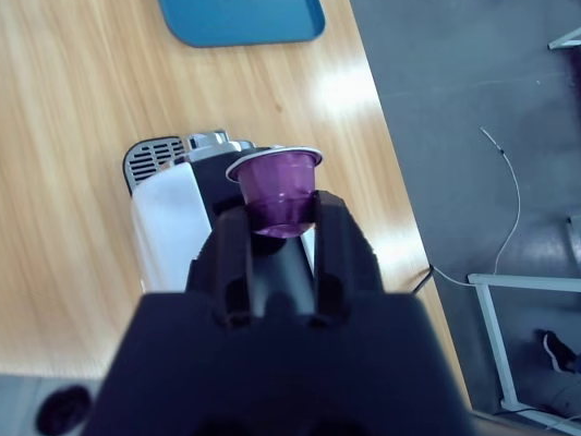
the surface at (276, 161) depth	11.3 centimetres
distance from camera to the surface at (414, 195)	165.6 centimetres
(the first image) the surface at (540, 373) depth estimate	199.9 centimetres
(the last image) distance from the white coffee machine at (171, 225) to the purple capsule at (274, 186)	8.3 centimetres
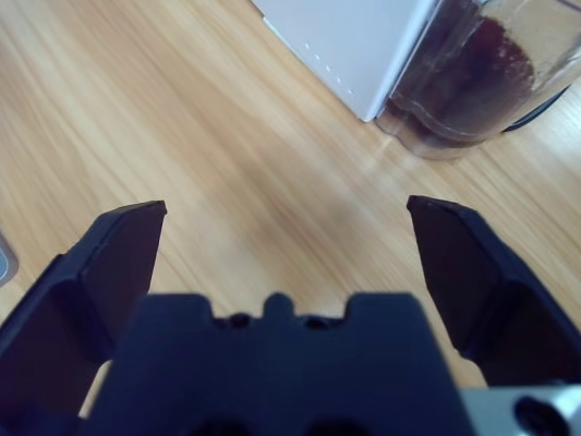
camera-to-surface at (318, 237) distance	23.7 centimetres
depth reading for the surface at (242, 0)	27.1 centimetres
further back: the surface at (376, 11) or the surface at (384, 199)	The surface at (384, 199)
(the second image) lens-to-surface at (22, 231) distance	23.5 centimetres
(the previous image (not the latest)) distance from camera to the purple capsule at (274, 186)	11.2 centimetres
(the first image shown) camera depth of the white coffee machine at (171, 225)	17.0 centimetres
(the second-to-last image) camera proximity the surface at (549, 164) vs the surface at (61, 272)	The surface at (61, 272)
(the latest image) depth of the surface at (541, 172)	24.6 centimetres
